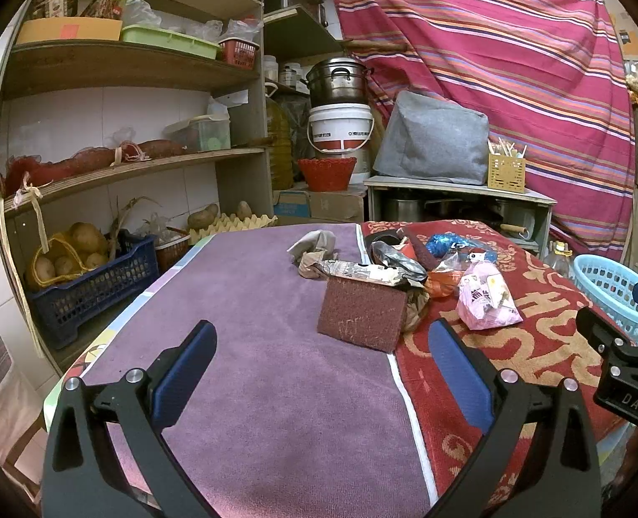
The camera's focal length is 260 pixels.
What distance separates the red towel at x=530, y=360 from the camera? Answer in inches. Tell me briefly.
Approximately 6.8 inches.

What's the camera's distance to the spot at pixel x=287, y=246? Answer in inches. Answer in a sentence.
It's 19.7 inches away.

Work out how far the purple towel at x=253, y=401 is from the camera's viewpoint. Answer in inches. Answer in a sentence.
I'd say 7.2 inches.

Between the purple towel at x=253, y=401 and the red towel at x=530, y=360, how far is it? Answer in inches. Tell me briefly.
~10.2 inches

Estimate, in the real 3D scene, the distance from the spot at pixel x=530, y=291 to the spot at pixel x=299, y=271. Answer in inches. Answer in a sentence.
That's roughly 13.9 inches.

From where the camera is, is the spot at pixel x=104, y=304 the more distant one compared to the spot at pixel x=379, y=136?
No.

